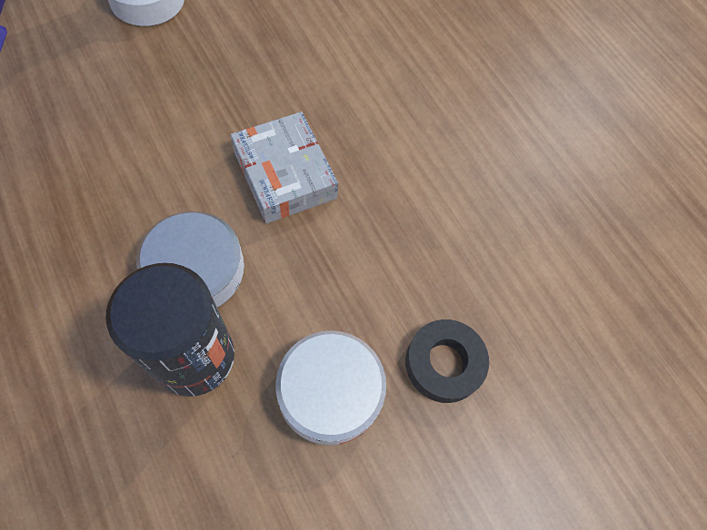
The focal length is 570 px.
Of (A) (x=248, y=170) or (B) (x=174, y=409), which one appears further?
(A) (x=248, y=170)

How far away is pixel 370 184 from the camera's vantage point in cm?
54.7

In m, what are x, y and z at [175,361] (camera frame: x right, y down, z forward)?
(-0.112, 0.061, 0.357)

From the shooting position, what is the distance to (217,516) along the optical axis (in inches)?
16.57

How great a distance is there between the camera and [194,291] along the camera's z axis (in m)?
0.36

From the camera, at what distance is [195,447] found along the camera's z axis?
439 mm

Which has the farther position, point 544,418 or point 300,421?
point 544,418

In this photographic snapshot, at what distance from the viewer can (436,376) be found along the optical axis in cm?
45.6

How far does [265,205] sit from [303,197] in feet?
0.11

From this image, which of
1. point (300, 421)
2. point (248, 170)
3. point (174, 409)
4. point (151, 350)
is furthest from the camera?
point (248, 170)

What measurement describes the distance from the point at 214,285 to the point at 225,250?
32 mm

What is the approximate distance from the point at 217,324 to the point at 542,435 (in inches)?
10.83

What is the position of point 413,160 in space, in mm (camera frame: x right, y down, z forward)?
(60, -104, 562)

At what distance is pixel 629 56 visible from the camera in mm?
637

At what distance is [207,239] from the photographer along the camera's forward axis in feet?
1.55

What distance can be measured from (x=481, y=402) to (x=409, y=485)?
89 millimetres

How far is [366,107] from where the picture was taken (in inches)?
23.00

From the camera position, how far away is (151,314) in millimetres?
354

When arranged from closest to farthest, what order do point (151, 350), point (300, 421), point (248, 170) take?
point (151, 350) < point (300, 421) < point (248, 170)

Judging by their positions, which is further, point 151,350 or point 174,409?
point 174,409

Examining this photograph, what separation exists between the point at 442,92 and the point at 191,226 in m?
0.30

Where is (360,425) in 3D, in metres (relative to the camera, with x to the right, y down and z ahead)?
(0.005, 0.119, 0.420)

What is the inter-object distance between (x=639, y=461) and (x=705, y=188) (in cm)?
28.9
